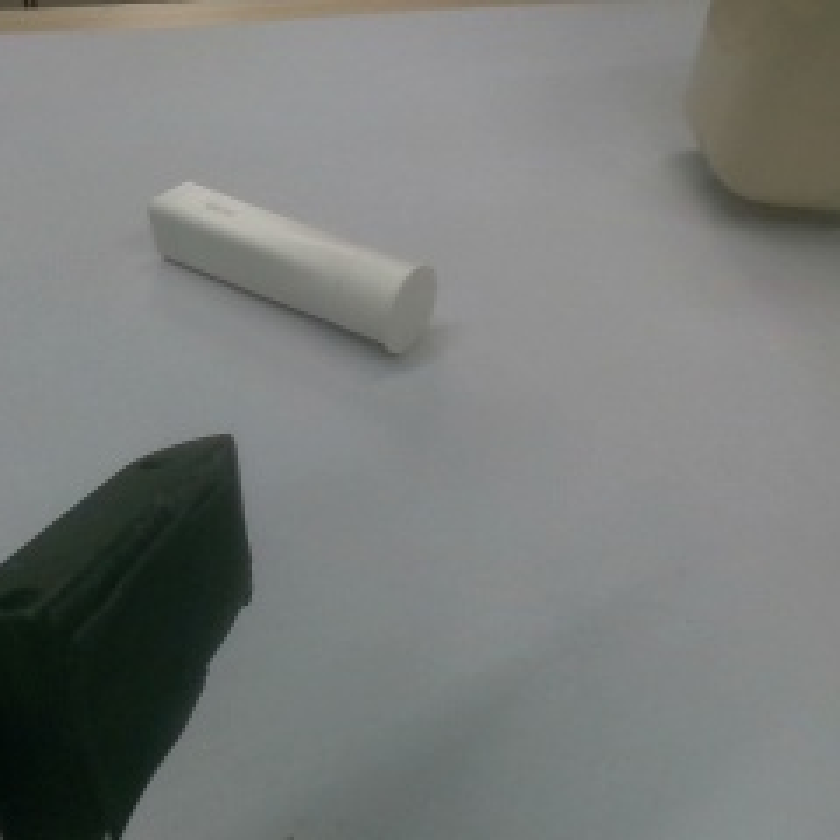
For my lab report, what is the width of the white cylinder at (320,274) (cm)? My estimate is 2.3cm.
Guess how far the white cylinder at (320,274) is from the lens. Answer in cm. 20.9cm, roughly.
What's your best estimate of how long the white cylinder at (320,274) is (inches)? My estimate is 3.5in.
